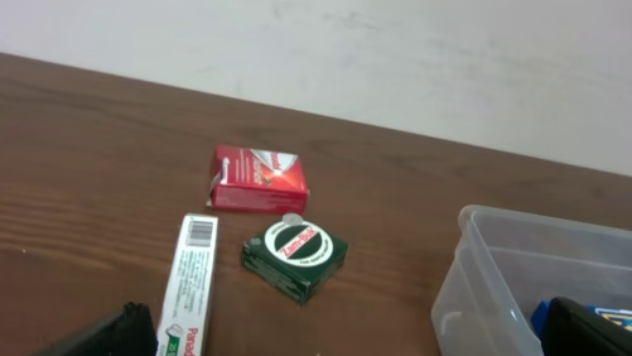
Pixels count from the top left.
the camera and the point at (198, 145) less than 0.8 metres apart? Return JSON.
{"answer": true}
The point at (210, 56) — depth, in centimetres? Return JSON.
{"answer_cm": 57.1}
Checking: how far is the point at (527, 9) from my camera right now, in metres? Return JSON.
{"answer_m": 0.537}
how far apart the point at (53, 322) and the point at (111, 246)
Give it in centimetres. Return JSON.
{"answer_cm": 7.3}
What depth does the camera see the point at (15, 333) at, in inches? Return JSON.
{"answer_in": 10.0}
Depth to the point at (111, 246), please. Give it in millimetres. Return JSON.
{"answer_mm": 326}
